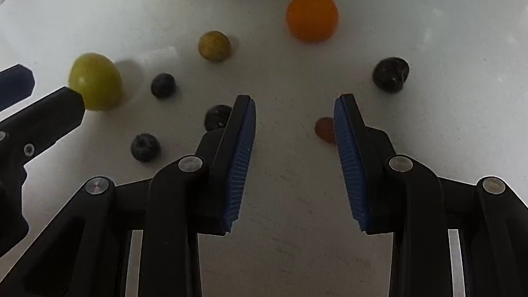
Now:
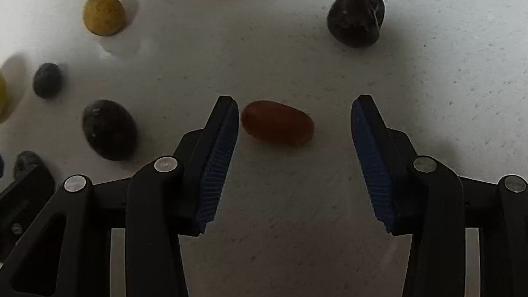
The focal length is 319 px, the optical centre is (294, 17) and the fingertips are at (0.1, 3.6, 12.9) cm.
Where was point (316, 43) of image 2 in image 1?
[362, 87]
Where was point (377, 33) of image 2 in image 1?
[402, 86]
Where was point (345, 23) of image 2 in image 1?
[383, 76]
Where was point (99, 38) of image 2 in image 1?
[207, 62]
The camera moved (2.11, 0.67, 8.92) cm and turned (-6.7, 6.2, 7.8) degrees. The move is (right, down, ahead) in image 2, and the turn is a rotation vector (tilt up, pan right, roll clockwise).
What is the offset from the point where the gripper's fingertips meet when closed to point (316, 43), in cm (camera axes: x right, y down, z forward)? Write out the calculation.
In image 1: (362, 87)
Lens distortion: too large to triangulate
Depth by eye: about 15.9 cm
Right of the camera = (x - centre x) * depth / focal length = (316 - 294) * 15.9 / 319 = 1.1 cm
Down from the camera = (y - centre y) * depth / focal length = (43 - 17) * 15.9 / 319 = 1.3 cm
Offset = (right, down, depth) - fingertips = (1.1, 1.3, 15.9) - (0.1, 3.6, 12.9) = (1.0, -2.3, 3.0) cm
If I closed now, would that point be between the fingertips? no
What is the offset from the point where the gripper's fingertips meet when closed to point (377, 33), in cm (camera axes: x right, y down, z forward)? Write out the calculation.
In image 1: (402, 86)
Lens distortion: small
Without the rotation = (402, 86) rotated by (6.7, -6.2, -7.8) degrees = (369, 34)
Shift in x = 369 - 377 = -8 px, too small to triangulate
Depth by eye: about 14.3 cm
Right of the camera = (x - centre x) * depth / focal length = (377 - 294) * 14.3 / 319 = 3.7 cm
Down from the camera = (y - centre y) * depth / focal length = (33 - 17) * 14.3 / 319 = 0.7 cm
Offset = (right, down, depth) - fingertips = (3.7, 0.7, 14.3) - (0.1, 3.6, 12.9) = (3.6, -2.9, 1.4) cm
If I closed now, would that point be between the fingertips? no
